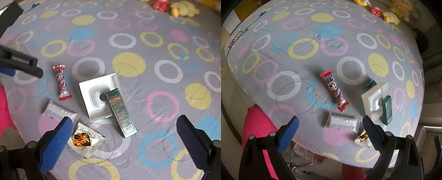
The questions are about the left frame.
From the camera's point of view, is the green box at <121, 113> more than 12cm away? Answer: Yes.
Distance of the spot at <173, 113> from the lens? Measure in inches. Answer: 13.4in from the camera.
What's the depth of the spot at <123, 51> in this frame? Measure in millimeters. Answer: Maybe 464mm.
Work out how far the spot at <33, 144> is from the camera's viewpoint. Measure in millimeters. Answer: That's 74mm.
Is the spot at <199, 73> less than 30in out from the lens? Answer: Yes.
